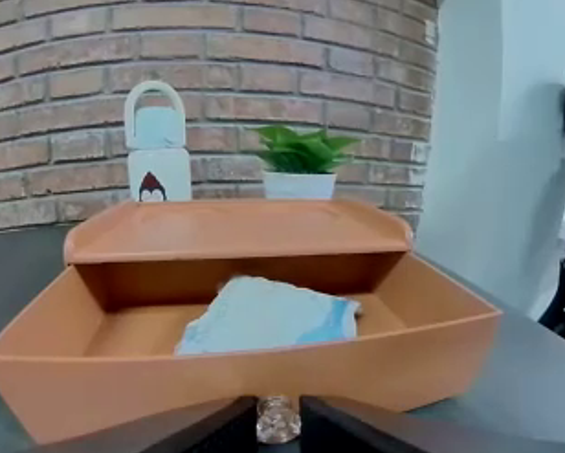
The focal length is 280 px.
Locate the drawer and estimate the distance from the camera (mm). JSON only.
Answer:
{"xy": [123, 387], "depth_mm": 103}

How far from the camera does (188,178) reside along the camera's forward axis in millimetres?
385

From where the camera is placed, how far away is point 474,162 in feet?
1.810

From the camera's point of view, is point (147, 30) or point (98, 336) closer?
point (98, 336)

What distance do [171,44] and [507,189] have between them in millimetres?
755

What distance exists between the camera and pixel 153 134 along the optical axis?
338 mm

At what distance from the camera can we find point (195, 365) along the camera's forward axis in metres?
0.107

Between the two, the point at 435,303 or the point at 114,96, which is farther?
the point at 114,96

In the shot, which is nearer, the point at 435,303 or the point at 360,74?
the point at 435,303

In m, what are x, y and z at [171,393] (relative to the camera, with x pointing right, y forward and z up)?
(-0.051, 0.107, -0.074)

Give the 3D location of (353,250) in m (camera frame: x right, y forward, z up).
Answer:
(0.050, 0.192, -0.016)

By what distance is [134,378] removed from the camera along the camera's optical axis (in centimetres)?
10.3

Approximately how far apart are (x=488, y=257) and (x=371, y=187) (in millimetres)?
329

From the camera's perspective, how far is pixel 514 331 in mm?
203

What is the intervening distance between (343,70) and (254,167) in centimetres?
29.2

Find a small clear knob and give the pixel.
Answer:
[277,417]

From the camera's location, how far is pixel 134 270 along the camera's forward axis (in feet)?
0.638

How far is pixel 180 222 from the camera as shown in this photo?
0.230 meters

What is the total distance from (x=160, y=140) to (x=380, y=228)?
11.46 inches
